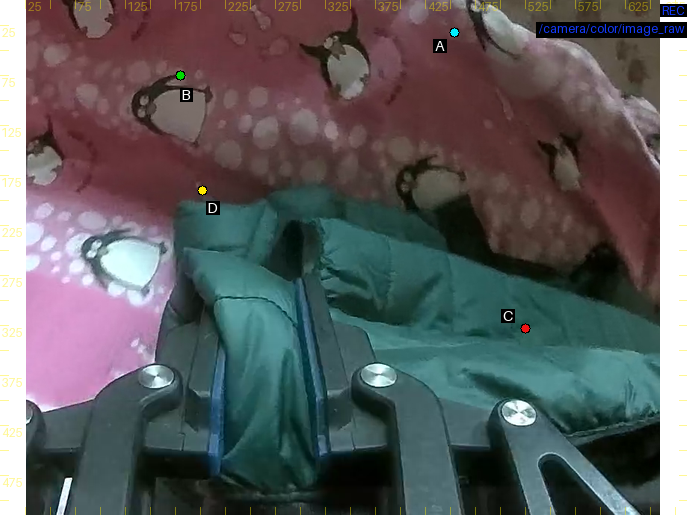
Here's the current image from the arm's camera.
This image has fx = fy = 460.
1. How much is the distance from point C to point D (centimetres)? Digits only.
23.3
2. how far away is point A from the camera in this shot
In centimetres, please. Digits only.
26.9
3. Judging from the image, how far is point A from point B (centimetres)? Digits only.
18.3
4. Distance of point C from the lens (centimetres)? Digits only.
27.6
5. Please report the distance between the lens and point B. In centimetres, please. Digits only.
26.8
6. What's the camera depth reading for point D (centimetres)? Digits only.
30.1
